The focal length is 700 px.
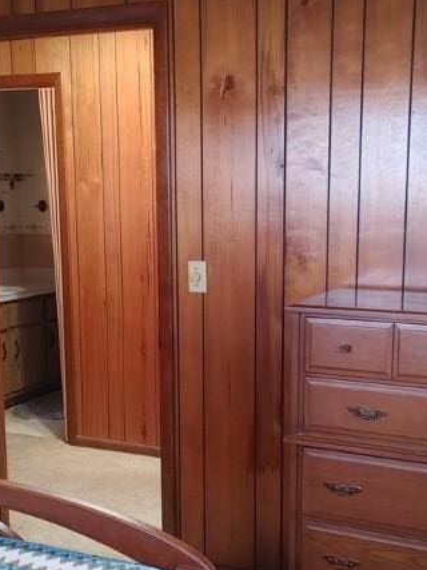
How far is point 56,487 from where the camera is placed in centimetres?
366

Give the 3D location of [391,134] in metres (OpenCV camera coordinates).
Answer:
(0.59, -0.50, 2.33)

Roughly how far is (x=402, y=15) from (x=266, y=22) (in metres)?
0.47

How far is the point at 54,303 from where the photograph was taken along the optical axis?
5.44 m

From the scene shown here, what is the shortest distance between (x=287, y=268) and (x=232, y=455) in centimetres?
76

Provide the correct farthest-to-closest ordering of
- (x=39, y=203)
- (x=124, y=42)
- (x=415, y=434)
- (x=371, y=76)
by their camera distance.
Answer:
1. (x=39, y=203)
2. (x=124, y=42)
3. (x=371, y=76)
4. (x=415, y=434)

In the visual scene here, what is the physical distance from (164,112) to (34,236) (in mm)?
3437

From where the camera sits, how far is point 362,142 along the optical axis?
2.38 metres

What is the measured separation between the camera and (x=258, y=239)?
2565mm

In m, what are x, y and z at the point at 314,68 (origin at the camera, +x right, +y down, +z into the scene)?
(0.34, -0.73, 2.42)

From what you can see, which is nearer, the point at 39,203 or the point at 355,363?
the point at 355,363

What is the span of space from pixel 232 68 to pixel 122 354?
2092 mm

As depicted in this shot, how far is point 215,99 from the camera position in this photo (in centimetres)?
259

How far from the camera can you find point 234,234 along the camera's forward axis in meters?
2.60

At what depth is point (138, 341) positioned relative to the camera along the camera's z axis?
13.5 feet

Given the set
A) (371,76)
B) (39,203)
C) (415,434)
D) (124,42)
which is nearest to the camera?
(415,434)

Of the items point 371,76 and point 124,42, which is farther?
point 124,42

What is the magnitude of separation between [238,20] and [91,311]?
219 cm

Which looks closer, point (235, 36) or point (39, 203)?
point (235, 36)

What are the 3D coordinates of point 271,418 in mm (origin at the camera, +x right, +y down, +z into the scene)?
(218, 502, 2596)

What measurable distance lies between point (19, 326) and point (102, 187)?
153 cm

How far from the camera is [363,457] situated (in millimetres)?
1920

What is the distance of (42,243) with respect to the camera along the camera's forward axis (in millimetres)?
5836
